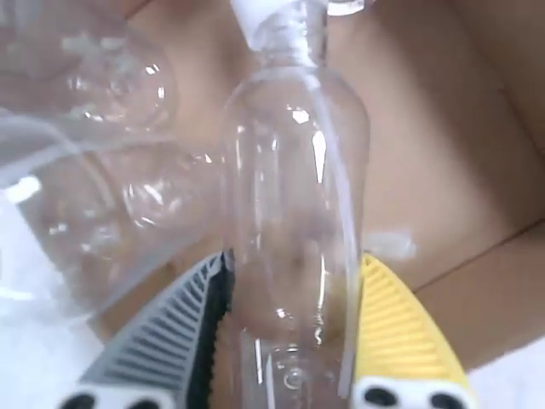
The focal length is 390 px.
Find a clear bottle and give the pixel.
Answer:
(294, 169)

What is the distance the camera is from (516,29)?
0.342 ft

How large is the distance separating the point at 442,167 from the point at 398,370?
0.078 meters

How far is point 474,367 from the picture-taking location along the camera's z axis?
0.329ft

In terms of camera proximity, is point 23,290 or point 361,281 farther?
point 23,290

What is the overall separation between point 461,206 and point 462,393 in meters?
0.077

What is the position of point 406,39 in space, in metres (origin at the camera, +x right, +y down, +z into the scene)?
(0.046, -0.052, 0.126)

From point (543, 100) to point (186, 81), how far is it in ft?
0.366

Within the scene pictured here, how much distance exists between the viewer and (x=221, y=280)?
0.371 ft

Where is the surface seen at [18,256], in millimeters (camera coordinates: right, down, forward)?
(-101, 23, 159)

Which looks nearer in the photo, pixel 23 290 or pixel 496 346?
pixel 496 346

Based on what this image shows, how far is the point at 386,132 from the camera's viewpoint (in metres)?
0.130

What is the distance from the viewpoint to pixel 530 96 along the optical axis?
11.8 centimetres

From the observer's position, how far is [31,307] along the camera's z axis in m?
0.163

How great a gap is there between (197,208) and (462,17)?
0.109 meters

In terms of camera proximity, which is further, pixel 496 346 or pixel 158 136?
pixel 158 136

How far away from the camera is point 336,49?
5.02 inches

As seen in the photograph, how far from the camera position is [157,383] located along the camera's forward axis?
77 mm

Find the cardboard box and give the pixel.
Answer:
[409, 129]
